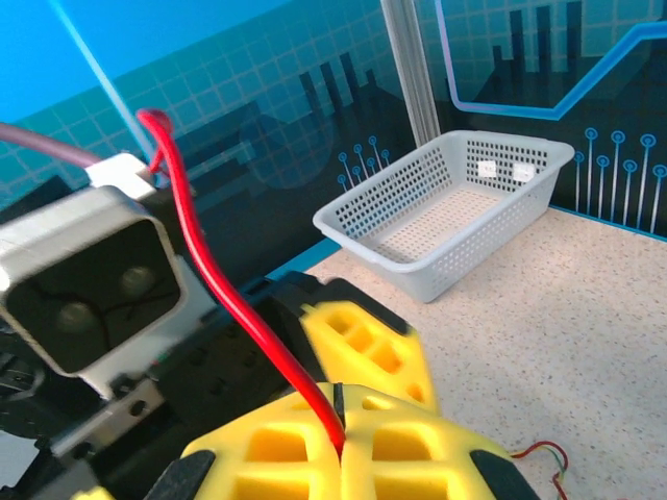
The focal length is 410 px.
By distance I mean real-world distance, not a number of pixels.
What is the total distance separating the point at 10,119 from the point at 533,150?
2.488ft

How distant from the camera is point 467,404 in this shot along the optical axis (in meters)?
0.44

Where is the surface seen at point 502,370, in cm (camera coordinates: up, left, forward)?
(-13.2, -19.1, 46.2)

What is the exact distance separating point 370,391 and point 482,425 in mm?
394

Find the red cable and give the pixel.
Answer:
(221, 277)

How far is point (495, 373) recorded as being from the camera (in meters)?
0.46

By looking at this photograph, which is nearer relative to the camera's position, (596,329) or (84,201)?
(84,201)

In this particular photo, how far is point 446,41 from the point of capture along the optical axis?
702 mm

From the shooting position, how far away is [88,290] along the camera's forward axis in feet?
0.34

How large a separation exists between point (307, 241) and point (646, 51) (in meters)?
0.59

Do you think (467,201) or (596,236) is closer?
(596,236)

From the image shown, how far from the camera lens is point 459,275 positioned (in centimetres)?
58.3

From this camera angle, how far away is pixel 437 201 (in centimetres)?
78.7

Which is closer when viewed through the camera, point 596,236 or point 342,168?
point 596,236

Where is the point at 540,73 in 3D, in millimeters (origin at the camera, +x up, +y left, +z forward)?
(262, -298, 586)

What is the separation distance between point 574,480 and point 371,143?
0.64 metres

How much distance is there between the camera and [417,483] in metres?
0.06

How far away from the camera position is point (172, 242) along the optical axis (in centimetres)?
12.3
